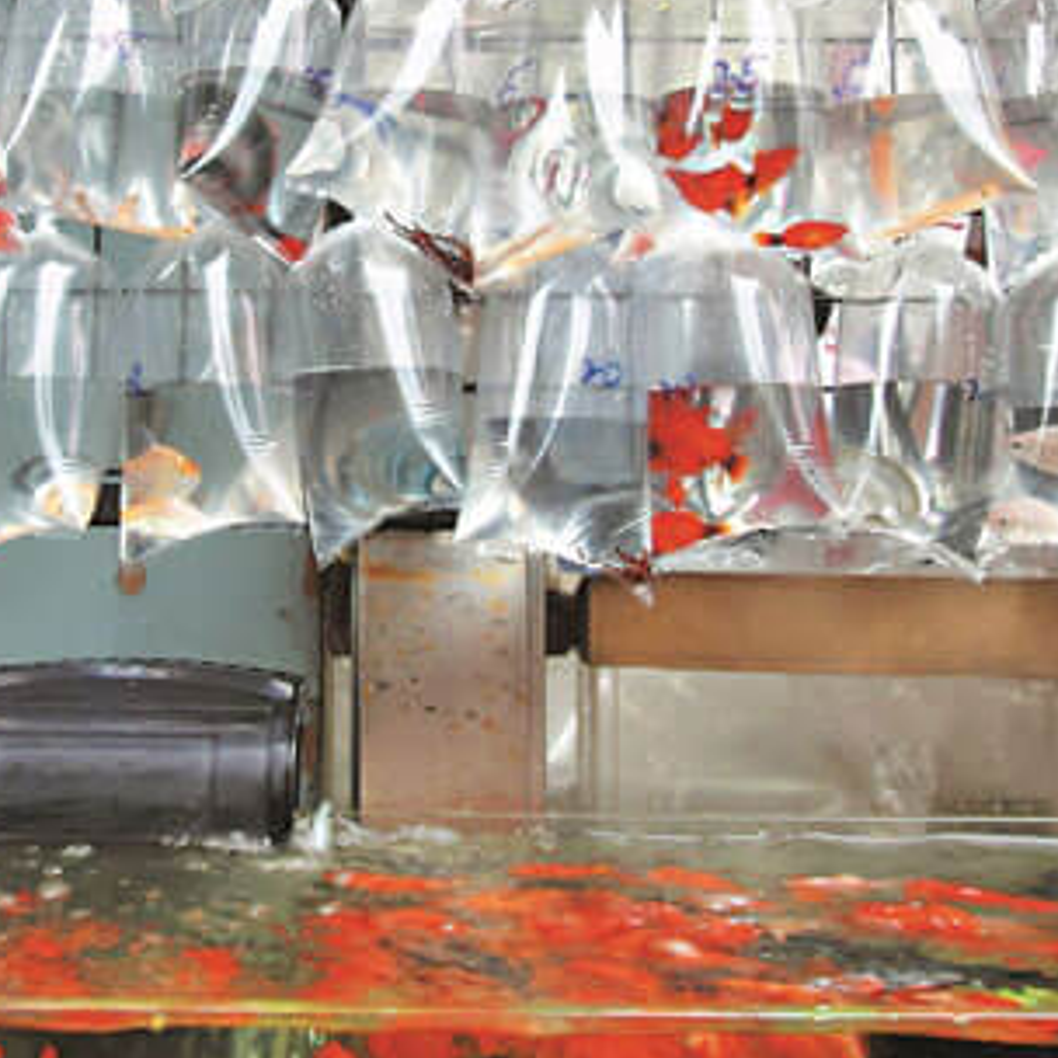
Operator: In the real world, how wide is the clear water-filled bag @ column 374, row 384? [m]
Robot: 0.11
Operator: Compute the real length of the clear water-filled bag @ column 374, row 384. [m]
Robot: 0.19
